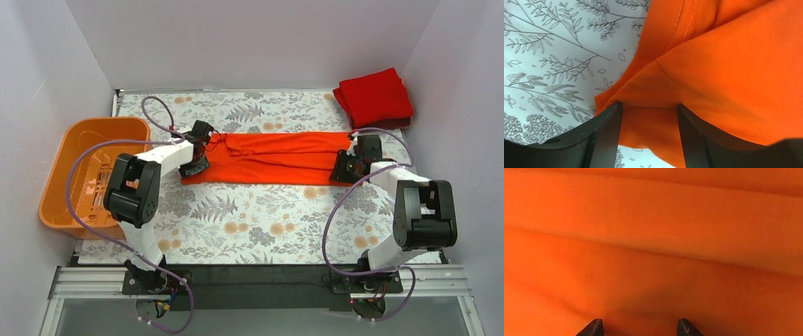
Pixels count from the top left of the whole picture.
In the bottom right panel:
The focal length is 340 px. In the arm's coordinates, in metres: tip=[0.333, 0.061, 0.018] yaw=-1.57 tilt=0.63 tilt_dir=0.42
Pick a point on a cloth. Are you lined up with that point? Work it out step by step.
Cloth: at (626, 177)
Going straight down, the gripper lands at: (644, 321)
Error right in the picture ≈ -0.007 m
Error up in the picture ≈ 0.063 m
Picture right, in the arm's axes = (cos(yaw), sin(yaw)) = (cos(-1.57), sin(-1.57)) = (0.001, -1.000)
Picture up, in the arm's axes = (-sin(yaw), cos(yaw)) = (1.000, 0.001)
Move = error right · picture right + error up · picture up = -0.007 · (0.001, -1.000) + 0.063 · (1.000, 0.001) = (0.063, 0.007) m
New position = tip + move = (0.333, 0.061) + (0.063, 0.007) = (0.396, 0.068) m
Distance to move = √(0.063² + 0.007²) = 0.063 m
Lined up (within 0.02 m)? 0.063 ≥ 0.02, so no
